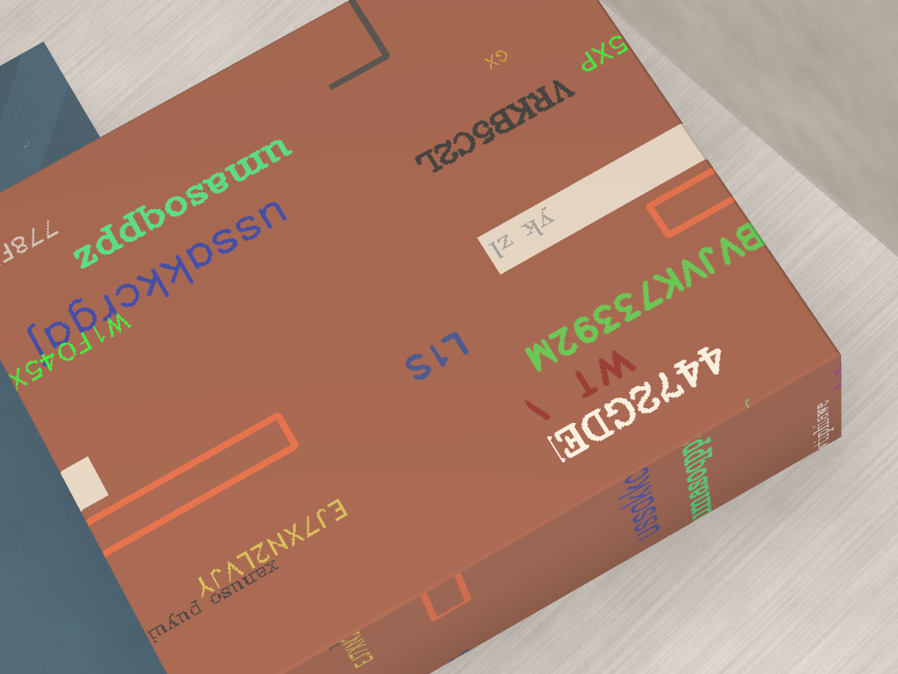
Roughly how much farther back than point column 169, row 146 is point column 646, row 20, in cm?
44.4 centimetres.

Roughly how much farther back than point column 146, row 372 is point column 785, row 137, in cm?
43.7 centimetres.

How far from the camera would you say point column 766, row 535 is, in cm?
80.3 centimetres.

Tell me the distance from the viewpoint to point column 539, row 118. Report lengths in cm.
79.3 centimetres.

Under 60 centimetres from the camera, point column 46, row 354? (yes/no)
No.

